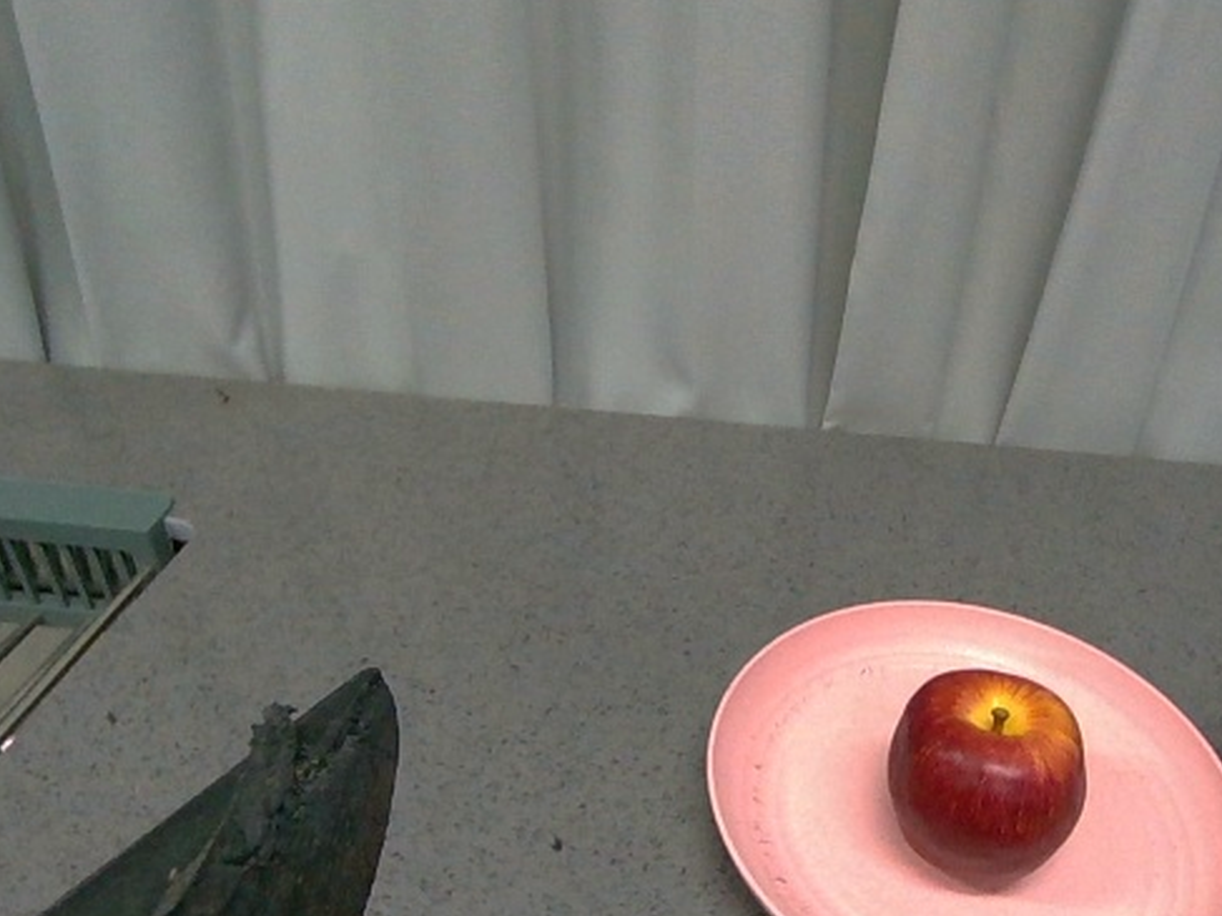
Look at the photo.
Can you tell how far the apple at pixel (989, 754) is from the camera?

The apple at pixel (989, 754) sits 37.6cm from the camera.

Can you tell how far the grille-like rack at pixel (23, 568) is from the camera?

The grille-like rack at pixel (23, 568) sits 61.2cm from the camera.

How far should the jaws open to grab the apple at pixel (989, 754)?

The width of the apple at pixel (989, 754) is 7.4cm.

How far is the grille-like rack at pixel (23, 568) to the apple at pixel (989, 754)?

The real-world distance between the grille-like rack at pixel (23, 568) and the apple at pixel (989, 754) is approximately 58.1cm.

